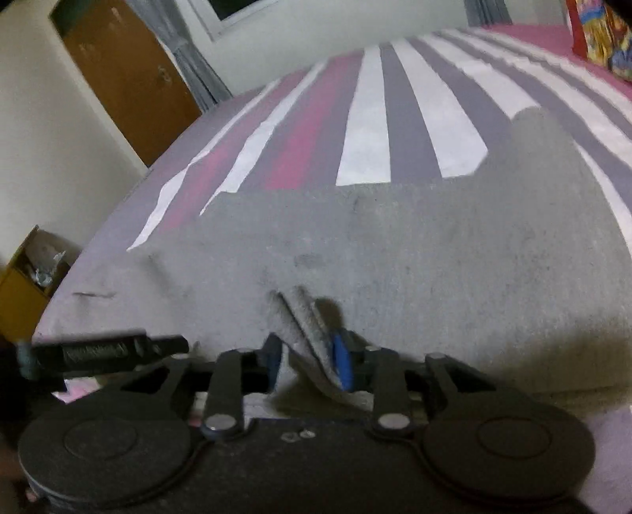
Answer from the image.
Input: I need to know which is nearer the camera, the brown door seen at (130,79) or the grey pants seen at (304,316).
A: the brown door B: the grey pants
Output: B
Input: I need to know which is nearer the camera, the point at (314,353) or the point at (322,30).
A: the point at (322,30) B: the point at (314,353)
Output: B
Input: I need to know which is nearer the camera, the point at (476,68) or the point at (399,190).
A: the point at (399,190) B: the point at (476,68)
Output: A
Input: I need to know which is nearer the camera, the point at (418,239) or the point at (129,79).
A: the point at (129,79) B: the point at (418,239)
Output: B
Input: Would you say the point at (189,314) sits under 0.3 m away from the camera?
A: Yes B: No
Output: A
